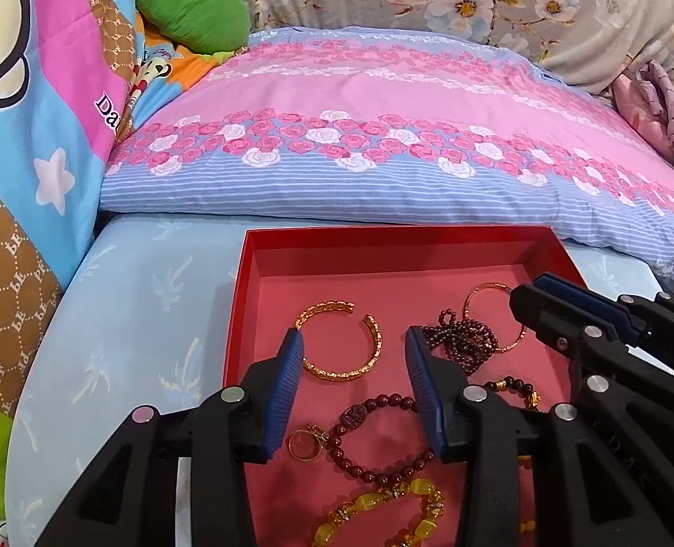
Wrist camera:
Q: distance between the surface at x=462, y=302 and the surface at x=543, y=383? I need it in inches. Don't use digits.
Four inches
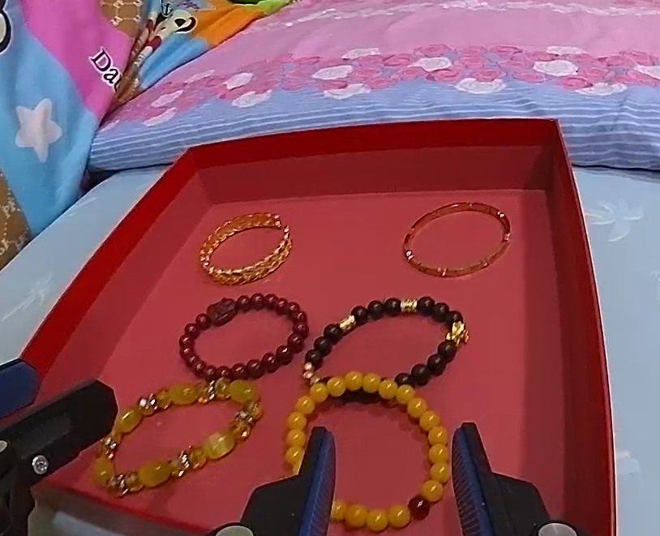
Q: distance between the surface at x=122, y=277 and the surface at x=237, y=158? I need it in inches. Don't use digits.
Four inches
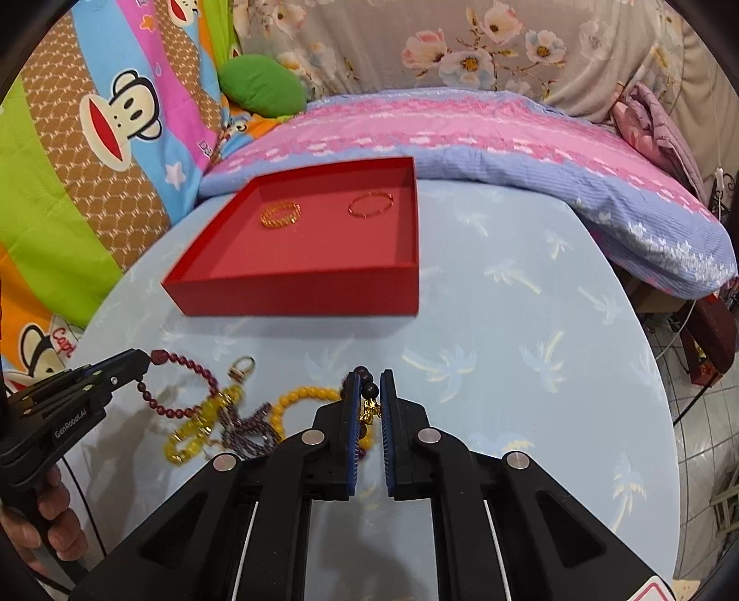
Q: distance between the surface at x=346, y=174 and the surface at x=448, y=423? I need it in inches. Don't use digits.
Thirteen inches
